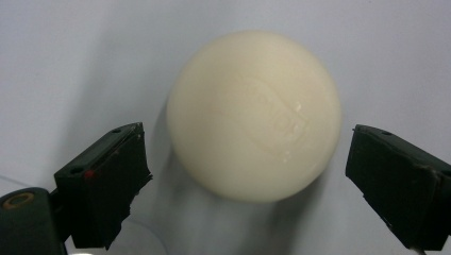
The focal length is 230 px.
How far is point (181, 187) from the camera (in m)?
0.118
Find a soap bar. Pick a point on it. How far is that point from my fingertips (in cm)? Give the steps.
Where the fingertips would meet: pixel (245, 142), depth ~ 11.4 cm
Soap bar: pixel (254, 114), depth ~ 8.0 cm
Ahead = object depth - fingertip depth = 8.0 - 11.4 = -3.4 cm
Right of the fingertips ~ 0.1 cm
Down from the fingertips ~ -1.2 cm
Straight-line distance = sqrt(ahead**2 + right**2 + down**2) = sqrt((-3.4)**2 + 0.1**2 + (-1.2)**2) = 3.6 cm
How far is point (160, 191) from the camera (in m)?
0.118
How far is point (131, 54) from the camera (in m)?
0.121
